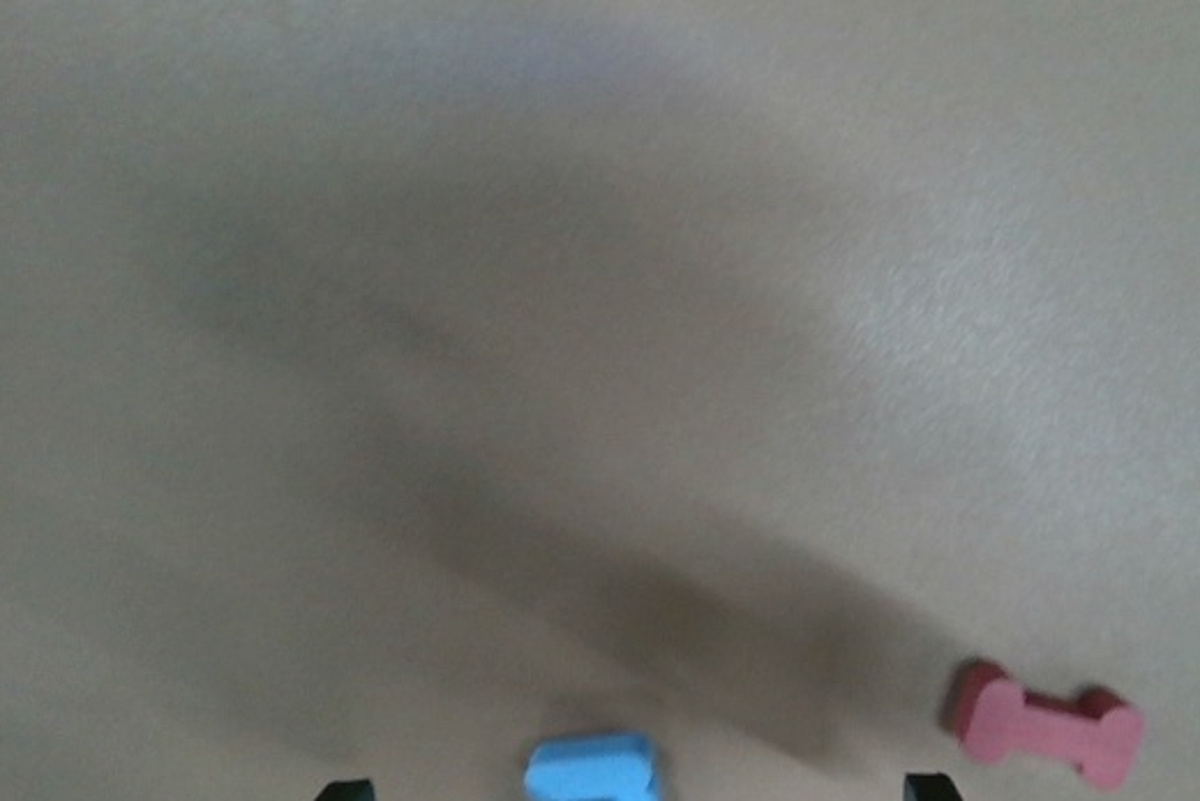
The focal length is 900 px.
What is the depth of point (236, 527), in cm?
16.2
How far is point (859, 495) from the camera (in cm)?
15.9
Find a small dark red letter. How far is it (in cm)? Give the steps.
Position in the image: (1044, 725)
Opposite edges: (944, 702), (1139, 748)
Size in pixels = sqrt((1139 - 944)^2 + (748 - 702)^2) = 200 px
Actual size ≈ 3.6 cm
Depth = focal length * actual size / size in pixels = 900 * 3.6 / 200 = 16.2 cm
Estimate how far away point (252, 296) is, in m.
0.15
